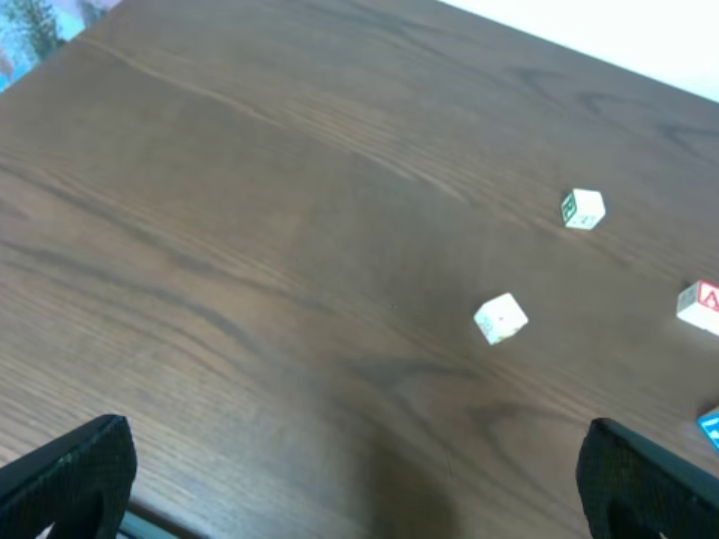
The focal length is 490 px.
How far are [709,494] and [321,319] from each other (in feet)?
1.244

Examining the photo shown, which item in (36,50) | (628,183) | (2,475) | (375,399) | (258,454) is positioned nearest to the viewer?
(2,475)

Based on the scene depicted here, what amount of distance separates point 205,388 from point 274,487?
9.5cm

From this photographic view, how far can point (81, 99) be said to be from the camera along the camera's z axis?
52.9cm

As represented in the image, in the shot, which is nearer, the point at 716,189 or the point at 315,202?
the point at 315,202

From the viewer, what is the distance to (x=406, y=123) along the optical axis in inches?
22.61

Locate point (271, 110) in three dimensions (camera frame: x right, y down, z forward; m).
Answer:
(-0.101, -0.184, 0.558)

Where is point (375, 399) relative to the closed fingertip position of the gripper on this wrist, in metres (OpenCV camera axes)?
(0.015, 0.074, 0.309)

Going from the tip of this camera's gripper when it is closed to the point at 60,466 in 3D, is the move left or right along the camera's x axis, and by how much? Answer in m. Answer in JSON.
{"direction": "left", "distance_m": 0.043}

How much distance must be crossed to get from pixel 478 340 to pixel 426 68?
37.7 cm

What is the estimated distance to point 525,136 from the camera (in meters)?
0.587

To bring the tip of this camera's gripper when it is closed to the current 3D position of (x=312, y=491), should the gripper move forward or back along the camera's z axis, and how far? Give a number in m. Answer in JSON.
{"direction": "forward", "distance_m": 0.267}

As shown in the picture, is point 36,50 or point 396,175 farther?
point 36,50

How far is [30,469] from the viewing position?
69 millimetres

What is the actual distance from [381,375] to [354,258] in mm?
117

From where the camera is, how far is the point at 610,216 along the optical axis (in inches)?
21.22

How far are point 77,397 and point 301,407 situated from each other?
17.5cm

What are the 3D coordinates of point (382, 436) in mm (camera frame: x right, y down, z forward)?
(19, 134, 390)

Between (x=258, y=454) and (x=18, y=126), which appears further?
(x=18, y=126)

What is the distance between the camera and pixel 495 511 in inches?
14.64

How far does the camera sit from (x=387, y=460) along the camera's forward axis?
381 mm

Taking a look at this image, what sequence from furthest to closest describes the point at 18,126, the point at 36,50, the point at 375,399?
the point at 36,50, the point at 18,126, the point at 375,399

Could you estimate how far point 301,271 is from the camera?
0.456 meters

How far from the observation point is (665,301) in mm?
491

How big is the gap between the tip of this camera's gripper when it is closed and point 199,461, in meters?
0.312

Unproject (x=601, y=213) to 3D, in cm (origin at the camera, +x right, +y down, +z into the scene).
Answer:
(25.0, -5.8, 50.3)

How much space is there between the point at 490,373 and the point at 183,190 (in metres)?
0.343
